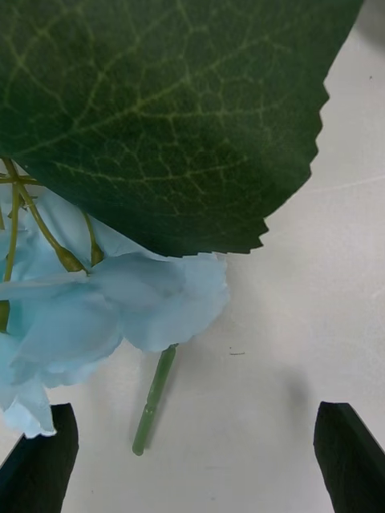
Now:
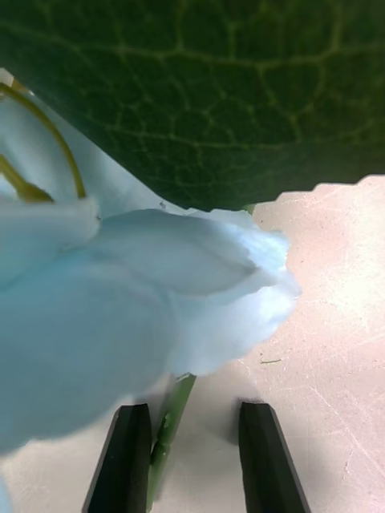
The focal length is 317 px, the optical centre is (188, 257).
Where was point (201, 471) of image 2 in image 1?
[189, 430]
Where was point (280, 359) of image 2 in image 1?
[244, 352]
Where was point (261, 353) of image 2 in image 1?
[229, 348]
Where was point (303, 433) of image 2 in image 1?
[262, 408]
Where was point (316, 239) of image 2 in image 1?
[268, 268]
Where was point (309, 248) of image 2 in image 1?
[263, 275]
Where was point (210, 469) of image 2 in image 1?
[195, 429]
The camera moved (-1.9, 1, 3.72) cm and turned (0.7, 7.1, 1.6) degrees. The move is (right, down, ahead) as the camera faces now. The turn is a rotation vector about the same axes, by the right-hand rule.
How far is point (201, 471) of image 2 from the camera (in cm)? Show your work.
Match in image 1: (189, 430)
Lens distortion: small
Without the rotation = (189, 430) rotated by (-0.7, -7.1, -1.6) degrees = (154, 437)
Shift in x = 154 − 201 = -47 px
Pixels from centre = 154 − 188 = -34 px
Depth = (focal length × move right − pixels from centre × move ahead) ÷ shift = (317 × (-1.9) − (-34) × 3.72) ÷ (-47) = (-602.3 − (-126.48)) ÷ (-47) = -475.82 ÷ (-47) = 10.1 cm
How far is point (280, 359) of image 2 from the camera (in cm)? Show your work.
Match in image 1: (244, 352)
Lens distortion: small
Without the rotation = (244, 352) rotated by (-0.7, -7.1, -1.6) degrees = (207, 354)
Shift in x = 207 − 280 = -73 px
Pixels from centre = 207 − 188 = 19 px
Depth = (focal length × move right − pixels from centre × move ahead) ÷ shift = (317 × (-1.9) − 19 × 3.72) ÷ (-73) = (-602.3 − 70.68) ÷ (-73) = -672.98 ÷ (-73) = 9.2 cm
